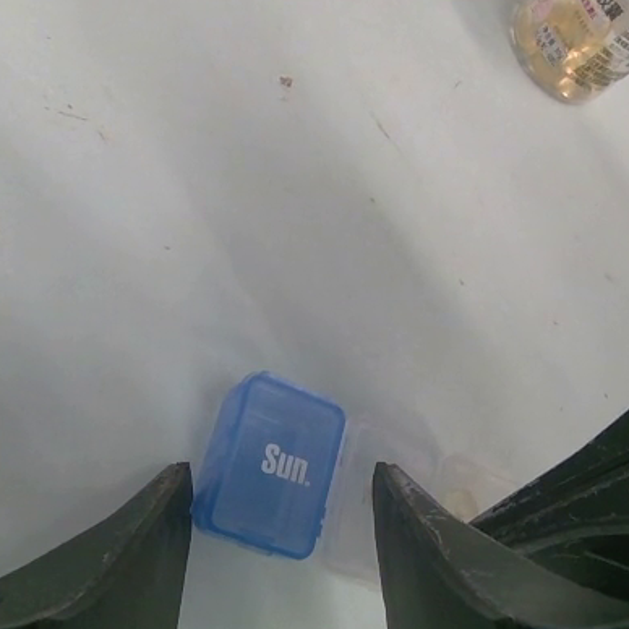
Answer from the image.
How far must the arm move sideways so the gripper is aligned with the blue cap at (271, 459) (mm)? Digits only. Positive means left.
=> 2
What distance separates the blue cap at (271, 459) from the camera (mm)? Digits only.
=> 145
